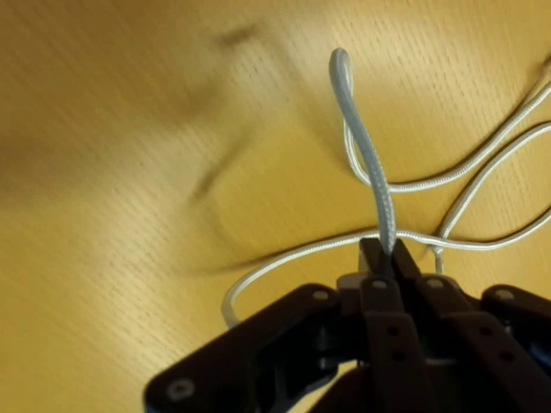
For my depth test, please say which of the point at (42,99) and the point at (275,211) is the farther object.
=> The point at (275,211)
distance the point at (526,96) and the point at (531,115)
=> About 0.6 inches
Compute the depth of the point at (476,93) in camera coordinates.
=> About 11.4 inches
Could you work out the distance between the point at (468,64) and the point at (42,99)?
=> About 10.1 inches
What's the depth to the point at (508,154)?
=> About 11.9 inches
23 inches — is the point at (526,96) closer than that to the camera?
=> Yes
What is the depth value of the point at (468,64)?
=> About 11.0 inches
